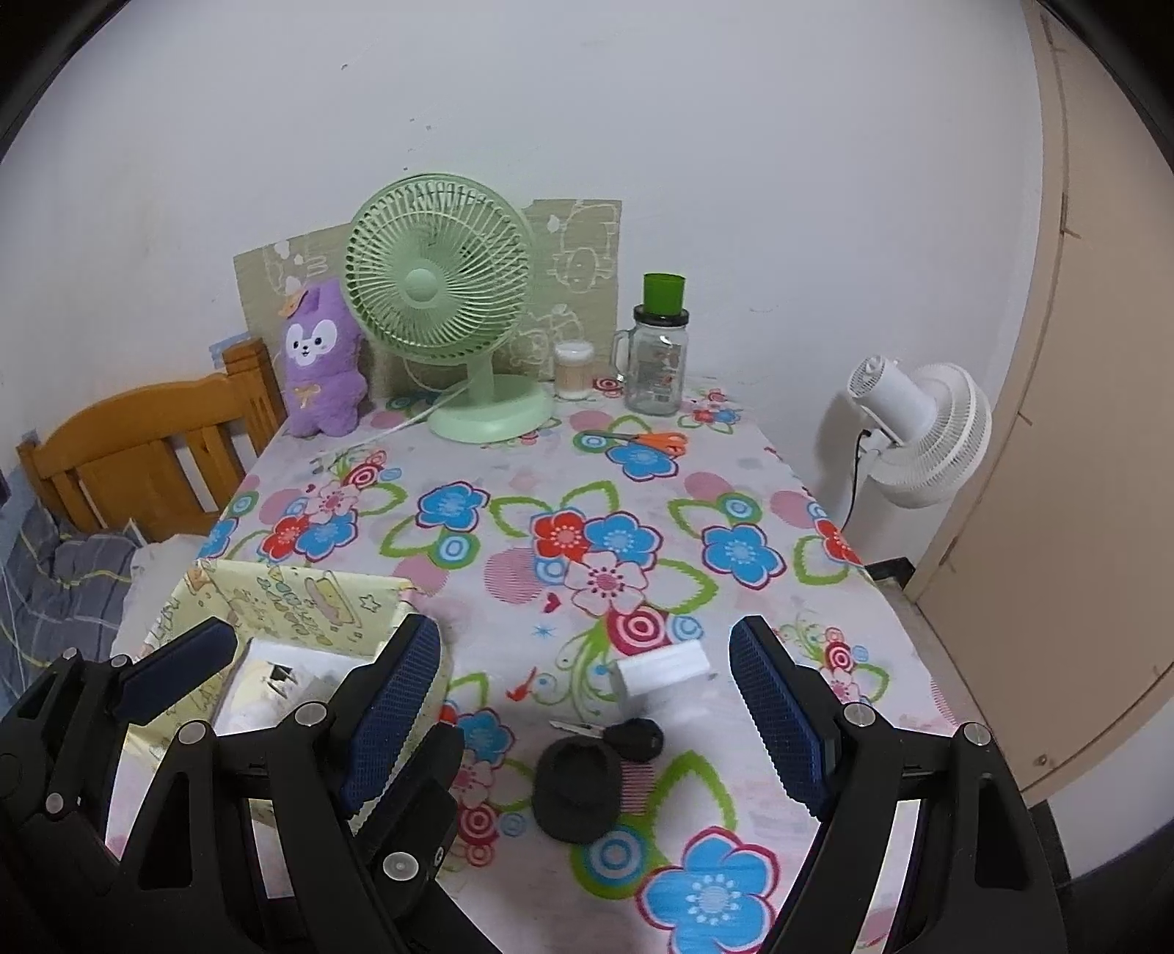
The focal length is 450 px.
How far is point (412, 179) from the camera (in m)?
0.32
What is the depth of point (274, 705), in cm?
24.3
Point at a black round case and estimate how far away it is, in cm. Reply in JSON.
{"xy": [577, 788], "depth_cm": 23.0}
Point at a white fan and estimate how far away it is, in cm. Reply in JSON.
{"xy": [924, 433], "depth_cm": 60.5}
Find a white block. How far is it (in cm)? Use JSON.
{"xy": [665, 671], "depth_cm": 25.9}
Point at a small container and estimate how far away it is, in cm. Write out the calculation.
Pixel: (572, 370)
Edges: (574, 340), (574, 400)
Span in pixels = 400 - 340 = 60 px
Real span: about 8.6 cm
Distance = focal length * real span / span in pixels = 450 * 8.6 / 60 = 64.5 cm
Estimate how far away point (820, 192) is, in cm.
52.7
